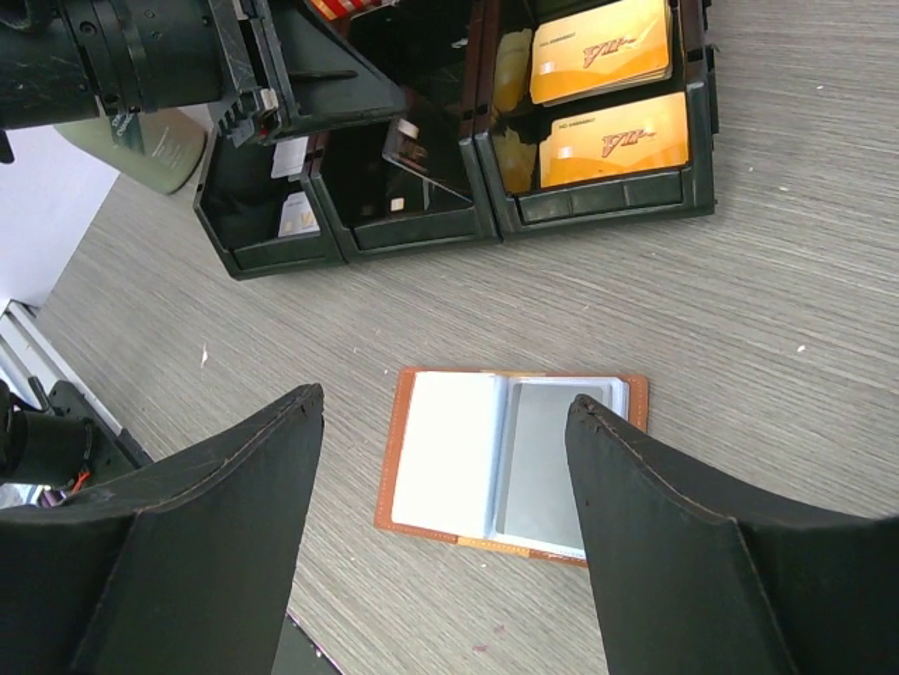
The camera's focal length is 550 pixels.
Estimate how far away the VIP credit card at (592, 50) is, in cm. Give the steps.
Actual size ≈ 8.6 cm
Endpoints: (533, 64), (670, 33)
Size in pixels = √((670 − 533)² + (64 − 33)²) = 140 px
Distance = focal length × actual size ÷ size in pixels = 550 × 8.6 ÷ 140 = 33.8 cm
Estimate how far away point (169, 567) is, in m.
0.070
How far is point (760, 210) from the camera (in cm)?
29.9
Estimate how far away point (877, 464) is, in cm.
24.3
